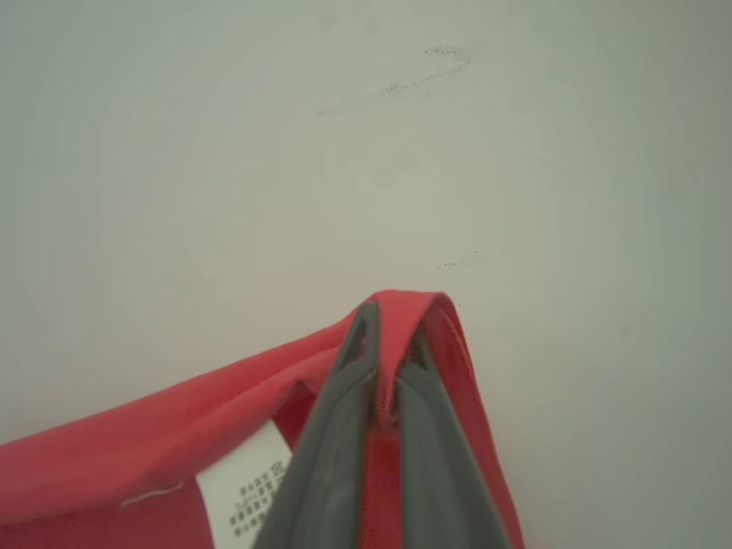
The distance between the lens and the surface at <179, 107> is 10.0 in.
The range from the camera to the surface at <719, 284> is 7.1 in.
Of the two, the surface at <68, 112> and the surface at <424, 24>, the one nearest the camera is the surface at <424, 24>.
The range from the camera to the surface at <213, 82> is 9.9 in.
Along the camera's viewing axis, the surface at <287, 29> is 9.7 in out.
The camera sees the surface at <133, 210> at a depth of 10.0 in.
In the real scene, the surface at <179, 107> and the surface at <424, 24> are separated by 6.4 in, point to point.
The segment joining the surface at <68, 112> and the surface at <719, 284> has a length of 16.4 in.
